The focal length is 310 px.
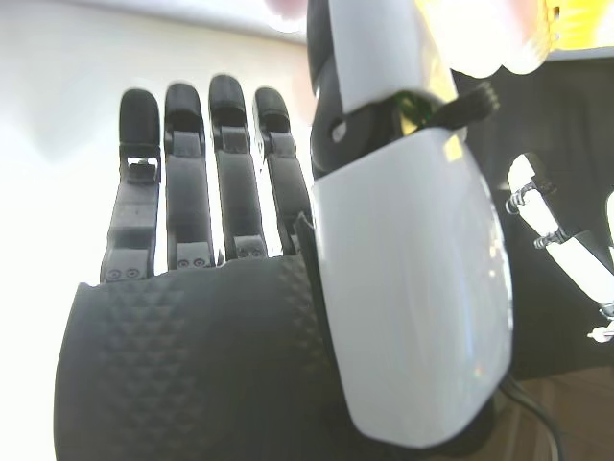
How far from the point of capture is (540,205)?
0.332 m

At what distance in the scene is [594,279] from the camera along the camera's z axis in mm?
299

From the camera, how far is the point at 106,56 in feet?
0.791

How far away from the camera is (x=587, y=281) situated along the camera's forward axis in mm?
307
